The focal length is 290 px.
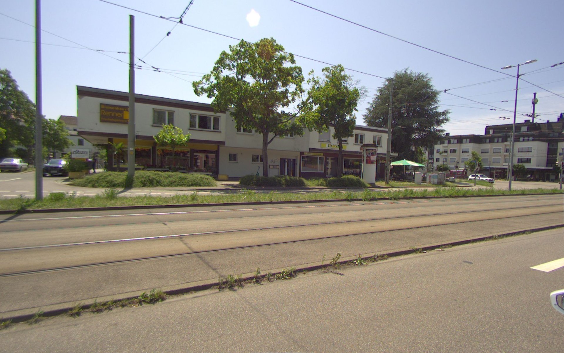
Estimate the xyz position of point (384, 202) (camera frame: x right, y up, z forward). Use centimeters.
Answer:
(463, -106, 1336)

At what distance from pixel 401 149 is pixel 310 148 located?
2196 centimetres

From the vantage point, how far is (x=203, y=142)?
28.3m

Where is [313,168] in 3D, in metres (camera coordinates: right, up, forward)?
(3.78, 1.20, 37.02)

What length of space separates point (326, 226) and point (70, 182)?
1795cm

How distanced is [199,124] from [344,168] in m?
19.5

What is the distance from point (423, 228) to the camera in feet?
26.0

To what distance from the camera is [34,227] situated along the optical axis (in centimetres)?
651

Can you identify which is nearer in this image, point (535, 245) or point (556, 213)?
point (535, 245)

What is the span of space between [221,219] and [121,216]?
2.80 meters

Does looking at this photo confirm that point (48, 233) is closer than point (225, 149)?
Yes

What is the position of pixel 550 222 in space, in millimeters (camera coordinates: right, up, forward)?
(8824, -1403, 9588)

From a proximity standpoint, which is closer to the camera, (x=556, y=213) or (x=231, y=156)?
(x=556, y=213)

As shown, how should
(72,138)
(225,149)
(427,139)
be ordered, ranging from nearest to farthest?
1. (225,149)
2. (427,139)
3. (72,138)

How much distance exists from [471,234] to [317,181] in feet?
59.9

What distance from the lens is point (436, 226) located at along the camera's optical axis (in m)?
8.11

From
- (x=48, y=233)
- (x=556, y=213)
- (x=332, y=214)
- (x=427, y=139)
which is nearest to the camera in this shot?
(x=48, y=233)

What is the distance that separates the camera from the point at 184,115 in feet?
87.7

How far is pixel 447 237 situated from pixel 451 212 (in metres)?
4.93

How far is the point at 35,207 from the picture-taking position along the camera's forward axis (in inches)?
321

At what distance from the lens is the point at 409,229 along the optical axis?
765 centimetres

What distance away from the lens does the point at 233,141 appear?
29131mm

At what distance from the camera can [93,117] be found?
23.3 metres
